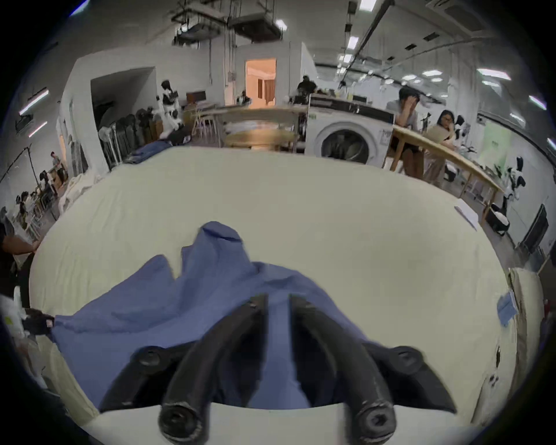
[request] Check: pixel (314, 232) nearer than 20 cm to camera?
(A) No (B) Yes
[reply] A
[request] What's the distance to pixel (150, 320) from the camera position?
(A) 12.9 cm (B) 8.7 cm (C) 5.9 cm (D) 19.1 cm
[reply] A
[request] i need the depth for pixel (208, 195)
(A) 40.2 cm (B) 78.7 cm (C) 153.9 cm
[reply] A
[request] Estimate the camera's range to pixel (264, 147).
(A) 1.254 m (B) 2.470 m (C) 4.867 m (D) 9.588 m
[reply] A
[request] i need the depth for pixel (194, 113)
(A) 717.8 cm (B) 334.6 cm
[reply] B
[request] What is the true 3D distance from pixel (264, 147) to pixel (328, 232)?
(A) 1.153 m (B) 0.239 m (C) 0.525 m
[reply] A
